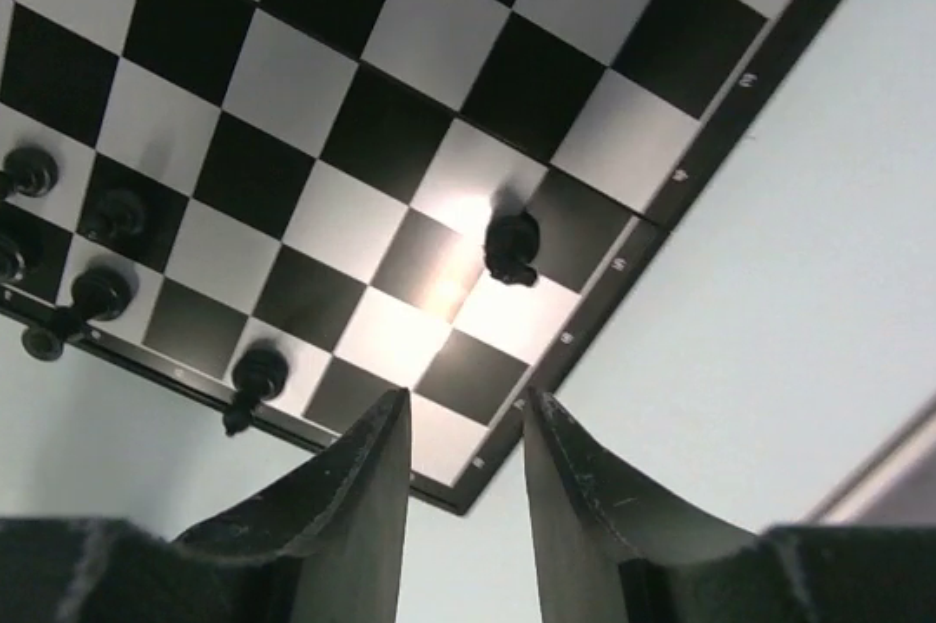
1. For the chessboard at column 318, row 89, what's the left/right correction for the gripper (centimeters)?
Left 4.3 centimeters
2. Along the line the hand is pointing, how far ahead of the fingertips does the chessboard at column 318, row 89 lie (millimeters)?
97 millimeters
